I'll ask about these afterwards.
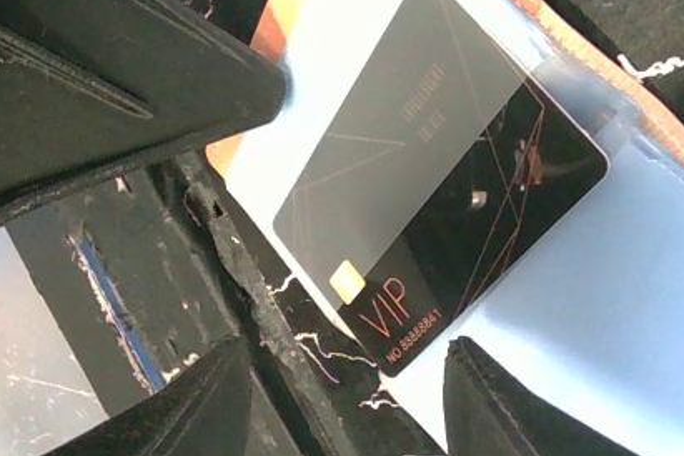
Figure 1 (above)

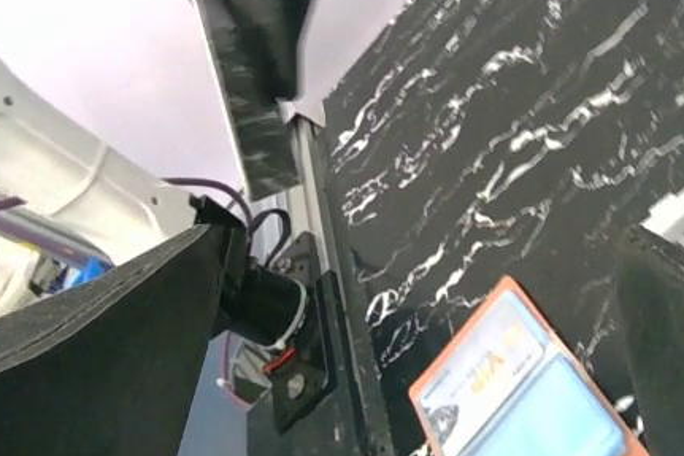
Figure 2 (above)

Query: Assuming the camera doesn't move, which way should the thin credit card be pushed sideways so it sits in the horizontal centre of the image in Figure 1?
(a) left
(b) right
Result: a
